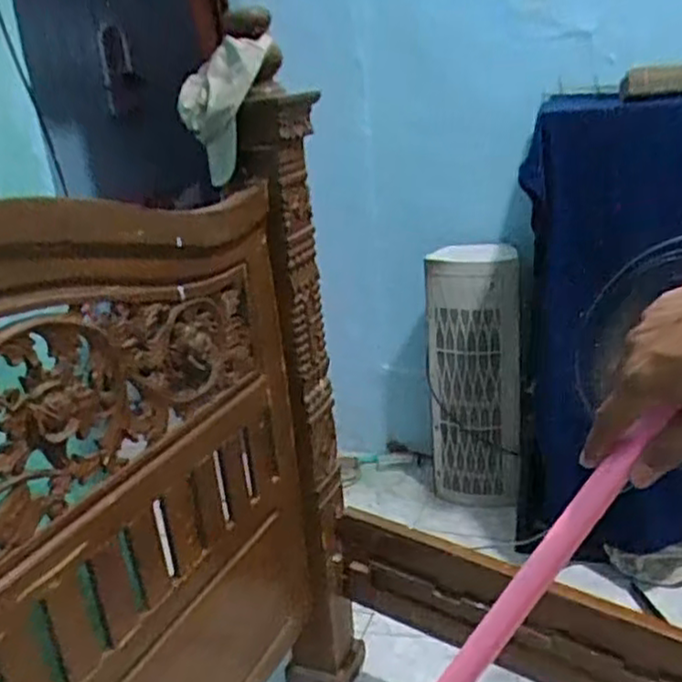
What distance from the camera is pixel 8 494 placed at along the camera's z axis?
0.87 metres

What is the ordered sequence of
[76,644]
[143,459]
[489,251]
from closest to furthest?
[76,644] → [143,459] → [489,251]

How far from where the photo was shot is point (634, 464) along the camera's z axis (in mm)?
439

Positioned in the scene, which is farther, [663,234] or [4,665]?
[663,234]

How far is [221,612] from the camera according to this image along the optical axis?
57.10 inches

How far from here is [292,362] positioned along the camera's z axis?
139.3 cm

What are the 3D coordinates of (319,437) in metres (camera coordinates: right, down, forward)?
(-0.044, 0.199, 1.491)

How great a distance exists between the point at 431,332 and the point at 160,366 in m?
1.32

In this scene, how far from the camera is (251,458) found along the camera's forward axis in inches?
53.40

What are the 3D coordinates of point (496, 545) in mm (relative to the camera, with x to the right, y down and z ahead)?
(449, 589, 2086)

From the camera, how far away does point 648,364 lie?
1.305 feet

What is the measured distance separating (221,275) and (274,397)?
0.27 m

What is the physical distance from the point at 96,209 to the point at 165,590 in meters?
0.62

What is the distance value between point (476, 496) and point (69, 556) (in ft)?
5.17

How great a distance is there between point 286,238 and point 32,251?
558 mm

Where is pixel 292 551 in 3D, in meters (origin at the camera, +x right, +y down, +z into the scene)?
(-0.101, 0.433, 1.488)

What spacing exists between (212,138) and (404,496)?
143.3 centimetres

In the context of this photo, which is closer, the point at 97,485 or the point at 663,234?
the point at 97,485

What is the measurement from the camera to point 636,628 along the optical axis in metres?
1.27

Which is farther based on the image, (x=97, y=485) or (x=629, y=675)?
(x=629, y=675)

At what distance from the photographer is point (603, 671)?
1.29 metres

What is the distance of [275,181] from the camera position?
1.33 m

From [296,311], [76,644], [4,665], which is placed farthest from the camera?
[296,311]
